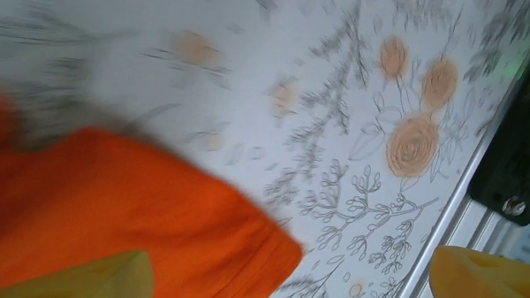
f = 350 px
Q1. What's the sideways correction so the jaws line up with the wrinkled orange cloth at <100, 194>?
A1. 74 mm to the left, more or less.

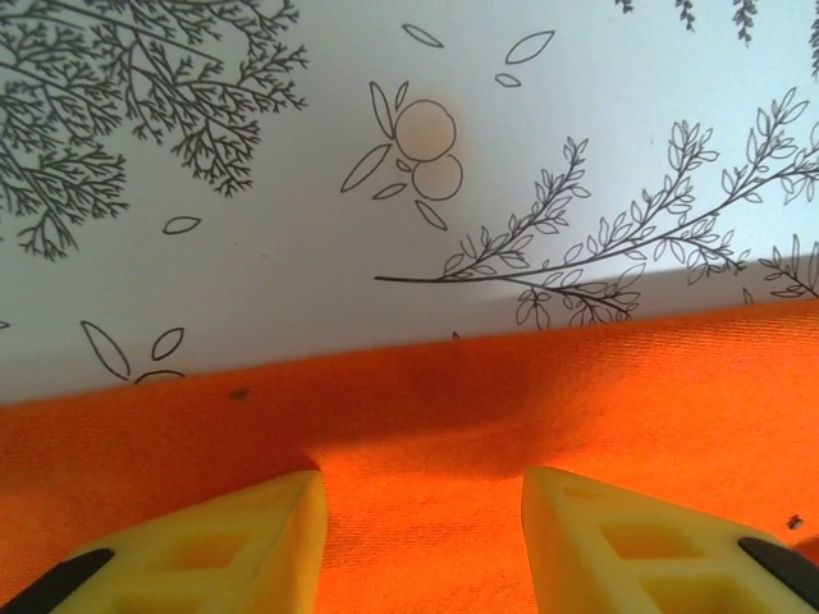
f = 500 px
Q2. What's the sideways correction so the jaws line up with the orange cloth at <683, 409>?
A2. 55 mm to the right, more or less.

